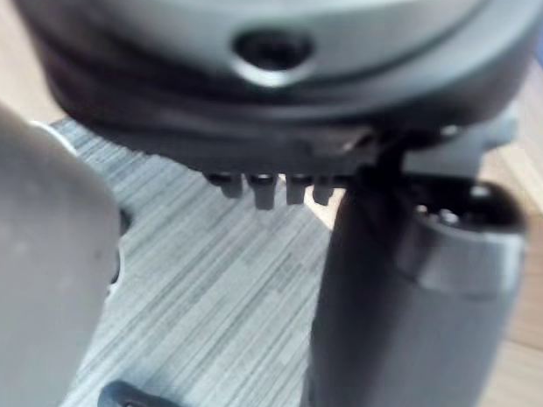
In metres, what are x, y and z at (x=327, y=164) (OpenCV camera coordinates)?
(0.014, -0.009, 0.064)

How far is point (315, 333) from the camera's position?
6.2 cm

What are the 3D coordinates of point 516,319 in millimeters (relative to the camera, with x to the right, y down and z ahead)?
(498, 235, 492)

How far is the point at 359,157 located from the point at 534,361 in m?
0.66

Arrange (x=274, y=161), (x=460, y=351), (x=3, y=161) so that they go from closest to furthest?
1. (x=460, y=351)
2. (x=274, y=161)
3. (x=3, y=161)

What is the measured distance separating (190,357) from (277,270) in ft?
0.87

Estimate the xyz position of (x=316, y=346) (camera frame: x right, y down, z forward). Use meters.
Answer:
(0.011, 0.034, 0.060)

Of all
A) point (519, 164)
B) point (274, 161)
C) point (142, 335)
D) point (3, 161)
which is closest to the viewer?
point (274, 161)

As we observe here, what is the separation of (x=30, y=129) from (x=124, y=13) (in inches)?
6.16

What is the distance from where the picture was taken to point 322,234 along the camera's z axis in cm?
69.2

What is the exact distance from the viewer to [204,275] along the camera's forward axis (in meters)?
0.58

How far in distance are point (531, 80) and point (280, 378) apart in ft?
2.27

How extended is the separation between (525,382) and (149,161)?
0.84m

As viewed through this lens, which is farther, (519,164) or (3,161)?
(519,164)

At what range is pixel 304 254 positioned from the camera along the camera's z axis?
668 mm

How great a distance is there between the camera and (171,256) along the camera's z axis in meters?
0.57

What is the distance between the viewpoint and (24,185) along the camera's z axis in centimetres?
13.0

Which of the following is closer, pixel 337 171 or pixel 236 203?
pixel 337 171

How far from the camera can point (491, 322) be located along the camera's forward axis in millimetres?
38

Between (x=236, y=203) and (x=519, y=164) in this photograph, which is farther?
(x=236, y=203)

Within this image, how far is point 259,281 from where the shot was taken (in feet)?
2.04

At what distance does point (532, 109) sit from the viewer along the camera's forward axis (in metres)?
0.25

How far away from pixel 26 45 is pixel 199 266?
0.44 meters
